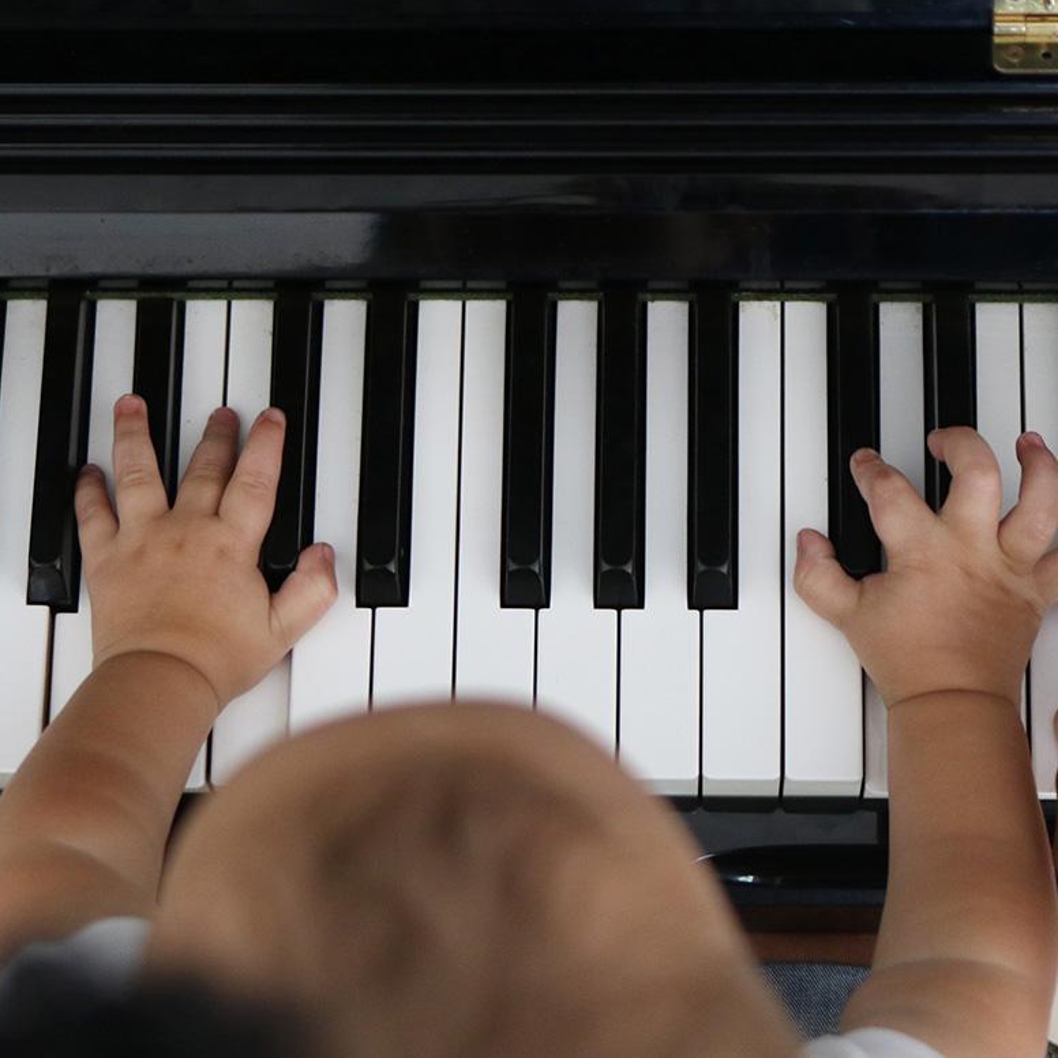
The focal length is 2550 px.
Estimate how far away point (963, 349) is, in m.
0.737
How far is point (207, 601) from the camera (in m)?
0.739
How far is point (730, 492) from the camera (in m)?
0.736
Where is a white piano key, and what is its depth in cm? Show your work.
Pixel: (758, 582)
Opposite edges: (739, 794), (769, 303)
Size in the image = √((769 − 739)² + (794 − 303)²) = 492 px
Actual size ≈ 14.2 cm
Depth = focal length × actual size ÷ size in the image = 2550 × 14.2 ÷ 492 = 73.6 cm
